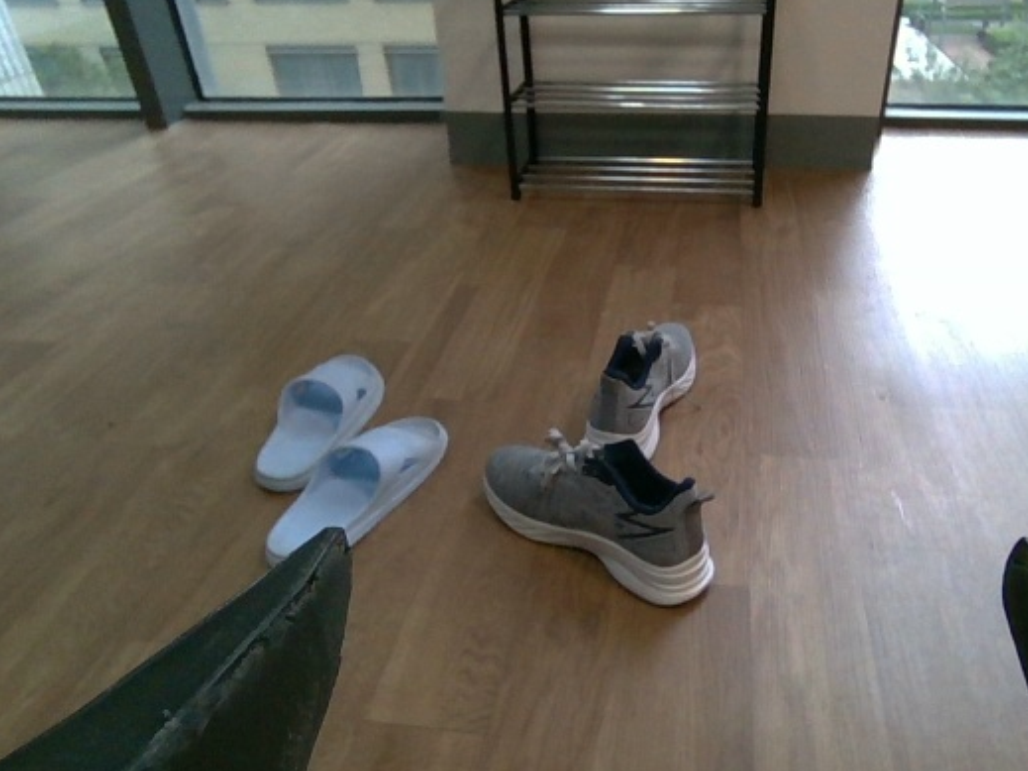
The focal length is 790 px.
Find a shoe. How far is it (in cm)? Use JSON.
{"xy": [589, 498], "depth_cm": 76.5}
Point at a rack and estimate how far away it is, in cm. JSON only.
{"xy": [531, 98], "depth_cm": 175.4}
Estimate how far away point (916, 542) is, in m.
0.795
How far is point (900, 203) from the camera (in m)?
1.613
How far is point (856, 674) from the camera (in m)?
0.671
